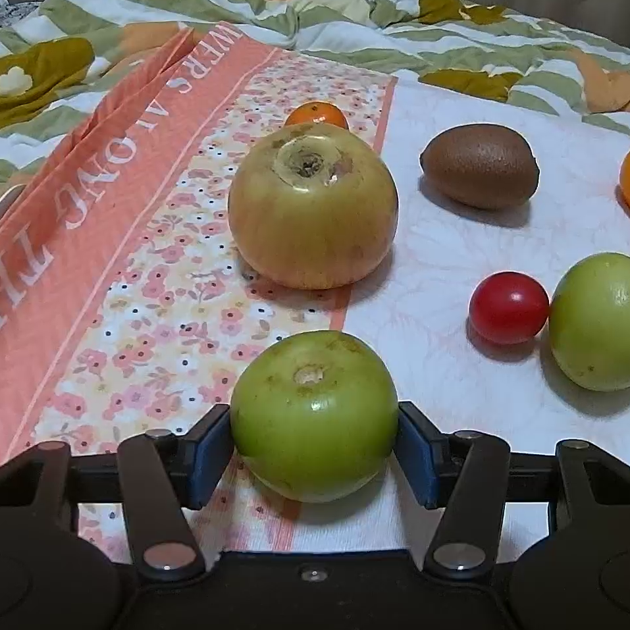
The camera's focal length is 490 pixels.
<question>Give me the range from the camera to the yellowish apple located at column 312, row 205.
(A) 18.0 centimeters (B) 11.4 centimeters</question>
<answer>(A)</answer>
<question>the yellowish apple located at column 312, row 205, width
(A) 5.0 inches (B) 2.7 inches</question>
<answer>(B)</answer>
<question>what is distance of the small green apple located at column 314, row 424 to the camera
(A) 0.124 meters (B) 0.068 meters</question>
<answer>(A)</answer>
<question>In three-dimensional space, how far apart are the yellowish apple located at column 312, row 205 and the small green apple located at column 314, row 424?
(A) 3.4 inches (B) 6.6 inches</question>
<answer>(A)</answer>
